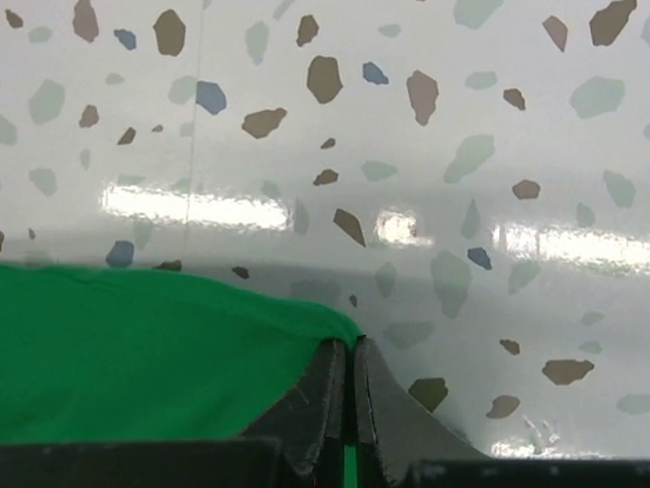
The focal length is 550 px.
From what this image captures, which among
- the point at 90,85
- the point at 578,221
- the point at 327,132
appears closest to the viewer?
the point at 578,221

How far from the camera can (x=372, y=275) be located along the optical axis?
22.5 centimetres

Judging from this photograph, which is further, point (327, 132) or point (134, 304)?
point (134, 304)

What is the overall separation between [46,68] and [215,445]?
0.267m

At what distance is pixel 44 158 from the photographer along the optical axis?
257 millimetres

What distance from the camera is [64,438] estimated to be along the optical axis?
26.4cm

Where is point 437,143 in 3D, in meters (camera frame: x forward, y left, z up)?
(0.218, -0.045, 0.040)

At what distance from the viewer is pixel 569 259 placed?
0.681 ft

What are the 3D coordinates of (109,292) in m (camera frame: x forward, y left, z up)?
(0.254, 0.099, -0.023)

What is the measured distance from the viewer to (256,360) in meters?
0.244

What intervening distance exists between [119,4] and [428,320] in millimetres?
189

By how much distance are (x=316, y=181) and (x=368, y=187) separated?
0.022 metres

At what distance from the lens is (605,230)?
0.204 metres

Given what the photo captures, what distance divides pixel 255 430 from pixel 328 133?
0.535ft

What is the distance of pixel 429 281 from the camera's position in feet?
0.721

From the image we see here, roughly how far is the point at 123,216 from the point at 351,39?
125 millimetres

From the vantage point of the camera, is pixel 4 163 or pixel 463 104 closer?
pixel 463 104

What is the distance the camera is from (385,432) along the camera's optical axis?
3.18 inches

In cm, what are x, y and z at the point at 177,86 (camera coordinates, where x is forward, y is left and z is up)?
(24.1, 6.3, 6.7)

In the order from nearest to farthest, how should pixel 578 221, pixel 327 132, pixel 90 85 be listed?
pixel 578 221, pixel 327 132, pixel 90 85

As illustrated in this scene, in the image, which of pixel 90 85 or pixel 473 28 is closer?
pixel 473 28

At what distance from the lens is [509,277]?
0.698ft

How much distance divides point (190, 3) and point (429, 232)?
0.457 ft
